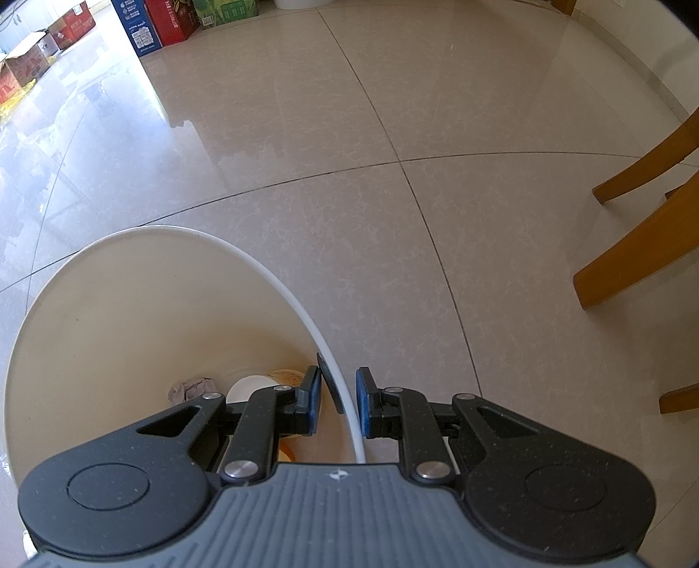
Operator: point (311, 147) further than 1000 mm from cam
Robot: No
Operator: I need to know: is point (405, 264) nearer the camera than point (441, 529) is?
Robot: No
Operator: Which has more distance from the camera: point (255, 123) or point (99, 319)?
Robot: point (255, 123)
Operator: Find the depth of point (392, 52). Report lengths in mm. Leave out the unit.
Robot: 604
